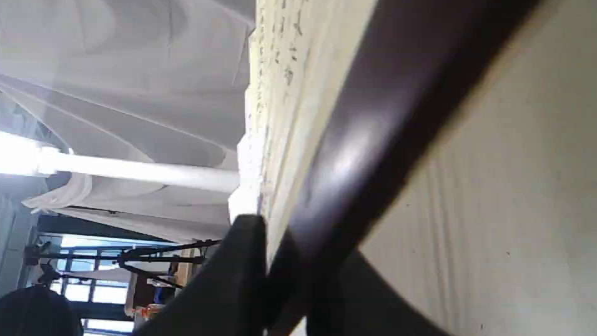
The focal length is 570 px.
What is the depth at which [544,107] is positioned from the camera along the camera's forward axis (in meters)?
0.279

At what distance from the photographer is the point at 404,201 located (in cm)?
42.8

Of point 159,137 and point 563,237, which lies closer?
point 563,237

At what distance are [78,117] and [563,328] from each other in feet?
7.541

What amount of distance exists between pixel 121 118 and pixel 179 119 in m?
0.255

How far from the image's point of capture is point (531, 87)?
0.289 metres

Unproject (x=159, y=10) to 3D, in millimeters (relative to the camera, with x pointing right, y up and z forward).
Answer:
(-417, 472, 1657)

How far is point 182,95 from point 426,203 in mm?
1814

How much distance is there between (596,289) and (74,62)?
6.618 feet

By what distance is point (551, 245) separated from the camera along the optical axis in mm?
270

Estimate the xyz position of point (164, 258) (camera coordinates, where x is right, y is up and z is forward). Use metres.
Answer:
(-0.734, -0.491, 3.144)

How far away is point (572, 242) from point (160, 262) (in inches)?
131.23

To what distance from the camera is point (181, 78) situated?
1.996 metres

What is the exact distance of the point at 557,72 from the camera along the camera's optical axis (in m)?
0.270

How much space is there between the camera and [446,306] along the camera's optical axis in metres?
0.358

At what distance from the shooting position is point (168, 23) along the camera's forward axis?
1.712 meters

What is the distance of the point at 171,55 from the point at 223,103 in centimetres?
32.2

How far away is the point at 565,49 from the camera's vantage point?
266 mm

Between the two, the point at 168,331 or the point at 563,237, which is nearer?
the point at 168,331

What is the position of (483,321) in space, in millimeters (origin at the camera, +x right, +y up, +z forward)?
(100, -82, 318)

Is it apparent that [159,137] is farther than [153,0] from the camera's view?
Yes

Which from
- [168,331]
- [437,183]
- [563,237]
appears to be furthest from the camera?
[437,183]

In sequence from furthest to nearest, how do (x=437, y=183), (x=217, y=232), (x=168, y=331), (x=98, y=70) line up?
(x=217, y=232) > (x=98, y=70) > (x=437, y=183) > (x=168, y=331)
